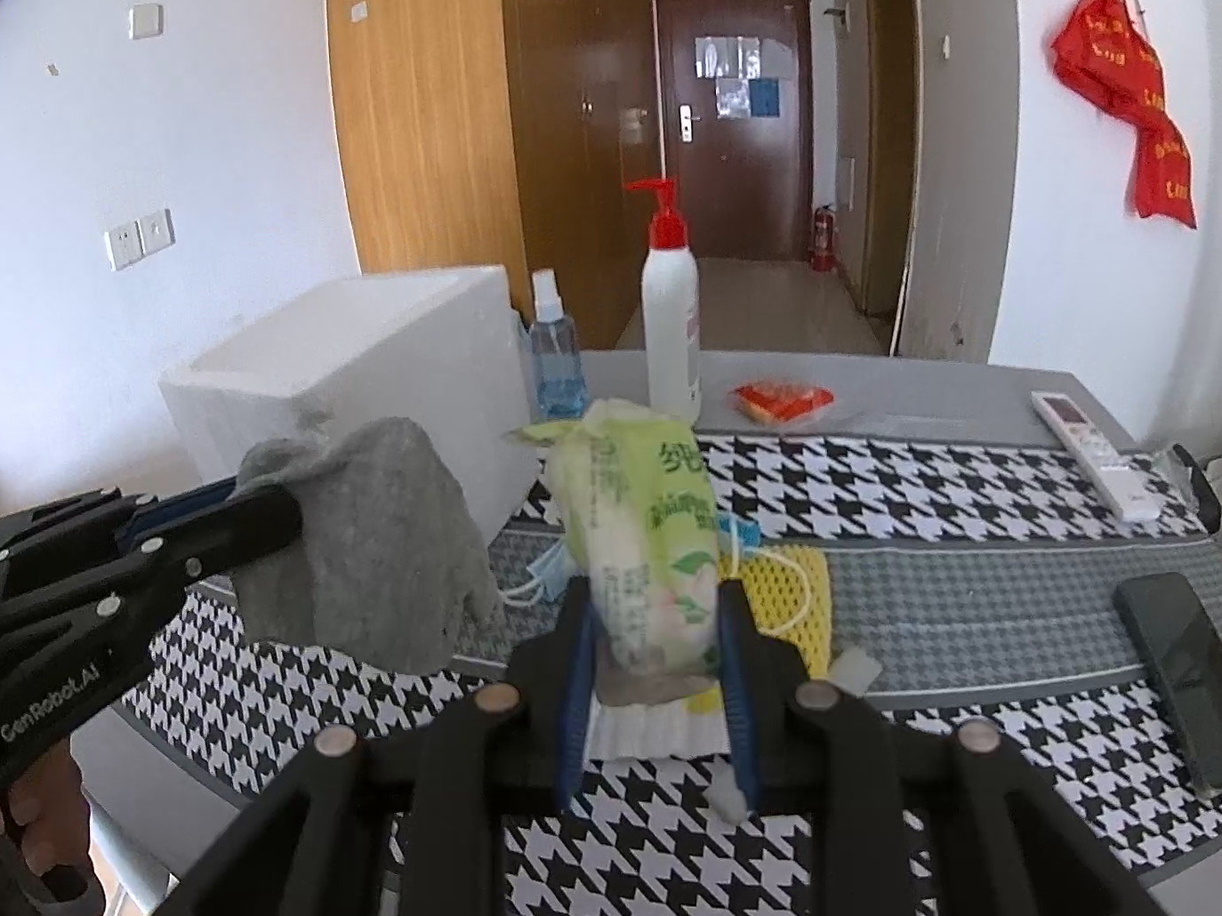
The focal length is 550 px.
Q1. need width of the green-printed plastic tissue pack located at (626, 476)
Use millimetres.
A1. Just about 34 millimetres.

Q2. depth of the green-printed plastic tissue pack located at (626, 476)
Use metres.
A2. It's about 0.129 metres away.

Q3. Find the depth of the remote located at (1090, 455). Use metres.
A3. Roughly 0.350 metres from the viewpoint.

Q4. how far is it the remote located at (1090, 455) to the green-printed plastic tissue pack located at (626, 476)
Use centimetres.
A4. They're about 43.4 centimetres apart.

